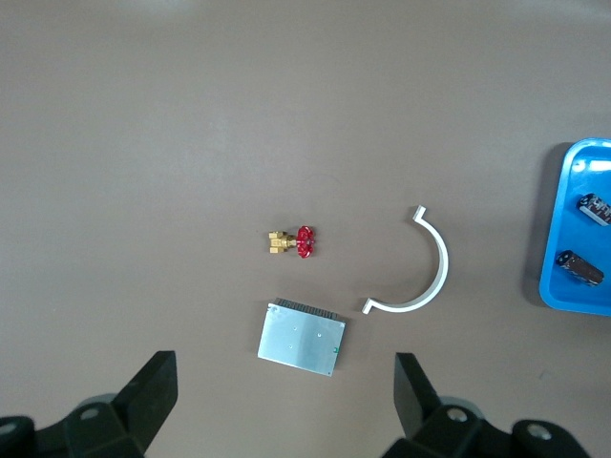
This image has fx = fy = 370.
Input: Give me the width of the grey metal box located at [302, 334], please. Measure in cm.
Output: 12.9 cm
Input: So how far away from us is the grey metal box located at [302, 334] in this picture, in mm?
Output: 611 mm
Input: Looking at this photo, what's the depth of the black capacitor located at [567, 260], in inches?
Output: 22.3 in
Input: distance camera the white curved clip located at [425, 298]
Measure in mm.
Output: 600 mm
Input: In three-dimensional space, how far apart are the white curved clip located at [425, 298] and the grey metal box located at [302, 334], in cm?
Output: 21.0 cm
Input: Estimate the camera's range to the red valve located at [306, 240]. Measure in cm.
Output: 58.9 cm
